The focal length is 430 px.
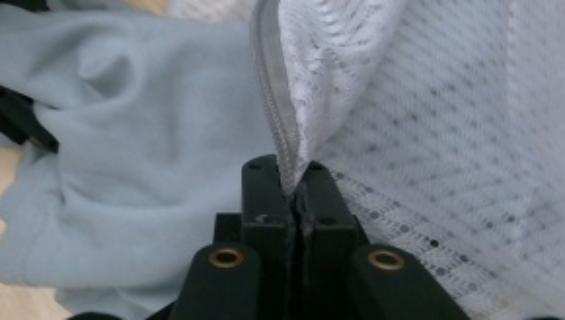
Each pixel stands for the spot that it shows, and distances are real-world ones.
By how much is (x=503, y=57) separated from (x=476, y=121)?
0.097 feet

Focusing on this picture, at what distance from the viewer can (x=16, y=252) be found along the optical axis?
149 millimetres

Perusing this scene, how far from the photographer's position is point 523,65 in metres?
0.181

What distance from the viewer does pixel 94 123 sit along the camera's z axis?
0.498 feet

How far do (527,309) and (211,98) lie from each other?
14.5cm

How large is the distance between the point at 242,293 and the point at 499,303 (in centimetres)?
14.3

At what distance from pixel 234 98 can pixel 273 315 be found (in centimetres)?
10.9

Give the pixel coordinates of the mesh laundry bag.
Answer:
(449,90)

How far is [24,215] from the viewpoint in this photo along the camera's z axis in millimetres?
156

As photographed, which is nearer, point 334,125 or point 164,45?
point 334,125

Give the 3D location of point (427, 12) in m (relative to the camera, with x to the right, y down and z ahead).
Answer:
(0.051, -0.052, 0.156)

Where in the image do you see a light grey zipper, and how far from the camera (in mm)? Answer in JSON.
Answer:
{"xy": [275, 79], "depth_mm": 101}

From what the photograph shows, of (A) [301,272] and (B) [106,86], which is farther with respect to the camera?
(B) [106,86]

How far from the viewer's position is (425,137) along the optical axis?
16.1 centimetres

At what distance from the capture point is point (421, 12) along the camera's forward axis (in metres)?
0.154

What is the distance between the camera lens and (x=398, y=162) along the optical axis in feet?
0.519

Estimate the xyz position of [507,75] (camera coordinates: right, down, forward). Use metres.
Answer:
(0.089, -0.034, 0.177)

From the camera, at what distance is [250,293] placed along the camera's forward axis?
62 mm

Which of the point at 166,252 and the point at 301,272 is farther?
the point at 166,252
